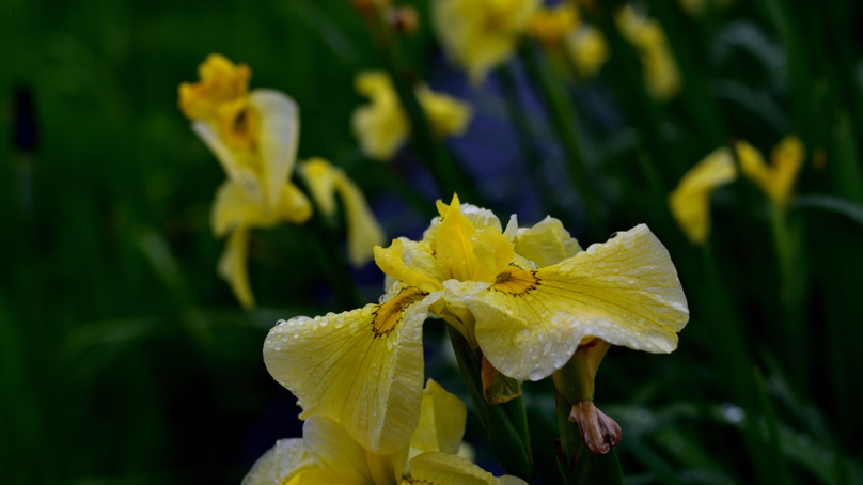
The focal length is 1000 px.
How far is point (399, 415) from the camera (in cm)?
28.6
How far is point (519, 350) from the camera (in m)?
0.28
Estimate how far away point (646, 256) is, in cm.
28.8
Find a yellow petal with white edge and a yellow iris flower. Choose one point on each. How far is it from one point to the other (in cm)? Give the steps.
Yellow petal with white edge: at (580, 306), depth ≈ 28.8 cm
Yellow iris flower: at (483, 306), depth ≈ 27.9 cm
Difference in the image plane ≈ 2.8 cm
Depth difference = 28.8 − 27.9 = 0.9 cm
Distance = √(difference in the image plane² + depth difference²) = √(2.8² + 0.9²) = 2.9 cm
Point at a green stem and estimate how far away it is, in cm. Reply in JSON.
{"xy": [498, 416], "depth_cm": 30.2}
